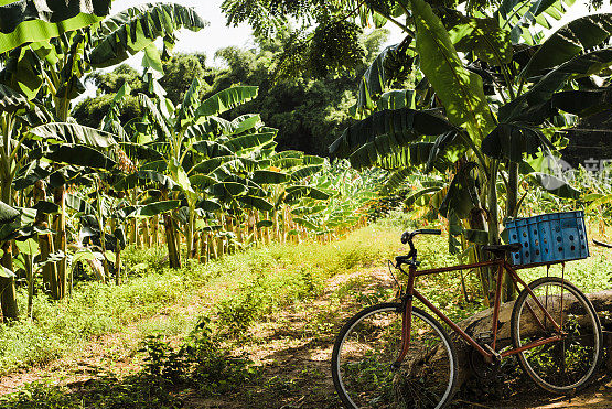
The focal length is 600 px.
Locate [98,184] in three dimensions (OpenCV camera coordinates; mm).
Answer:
(-4029, -400, 12051)

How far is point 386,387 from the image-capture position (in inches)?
164

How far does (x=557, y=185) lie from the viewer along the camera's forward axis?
6.51m

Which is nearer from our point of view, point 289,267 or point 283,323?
point 283,323

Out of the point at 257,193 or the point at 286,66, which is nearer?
the point at 286,66

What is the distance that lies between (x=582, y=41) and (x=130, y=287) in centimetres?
698

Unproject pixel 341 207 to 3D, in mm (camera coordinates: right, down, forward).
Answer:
(1041, 89, 17563)

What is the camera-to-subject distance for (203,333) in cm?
612

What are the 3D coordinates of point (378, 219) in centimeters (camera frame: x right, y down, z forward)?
(282, 59, 2314)

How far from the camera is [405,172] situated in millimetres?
9437

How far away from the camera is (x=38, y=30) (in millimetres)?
5326

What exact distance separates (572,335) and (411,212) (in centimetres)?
1701

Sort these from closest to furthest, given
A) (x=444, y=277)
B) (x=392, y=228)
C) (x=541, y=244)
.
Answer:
(x=541, y=244), (x=444, y=277), (x=392, y=228)

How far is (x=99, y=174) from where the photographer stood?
10897 millimetres

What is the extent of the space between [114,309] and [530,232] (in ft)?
18.5

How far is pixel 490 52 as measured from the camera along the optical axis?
5.82 meters

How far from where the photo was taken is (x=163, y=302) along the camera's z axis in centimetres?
880

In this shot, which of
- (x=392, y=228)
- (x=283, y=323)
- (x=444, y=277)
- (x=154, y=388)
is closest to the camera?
(x=154, y=388)

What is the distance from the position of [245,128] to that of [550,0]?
7.17 meters

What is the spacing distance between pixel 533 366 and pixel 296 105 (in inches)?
1139

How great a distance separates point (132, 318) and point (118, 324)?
36 centimetres

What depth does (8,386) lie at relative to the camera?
5519 millimetres

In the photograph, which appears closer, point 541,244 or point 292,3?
point 541,244
